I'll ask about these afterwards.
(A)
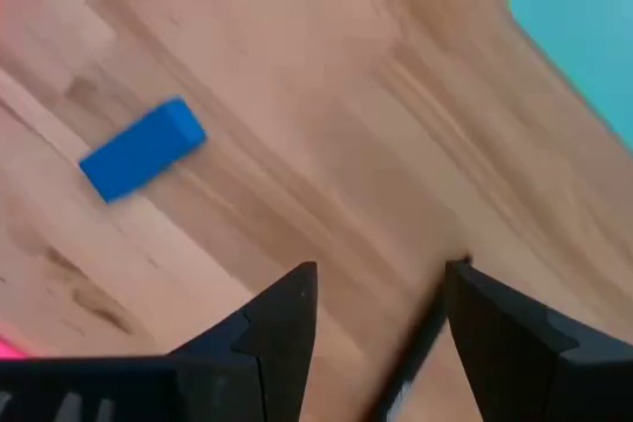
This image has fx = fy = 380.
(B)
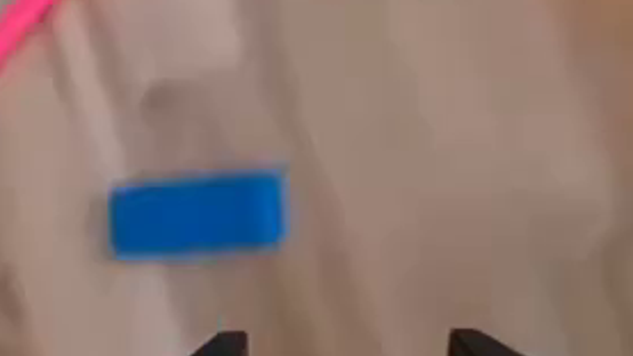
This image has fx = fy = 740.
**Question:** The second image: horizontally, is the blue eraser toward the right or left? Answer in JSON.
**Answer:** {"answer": "left"}

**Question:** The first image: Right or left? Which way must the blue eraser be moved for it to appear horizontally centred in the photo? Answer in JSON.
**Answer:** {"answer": "right"}

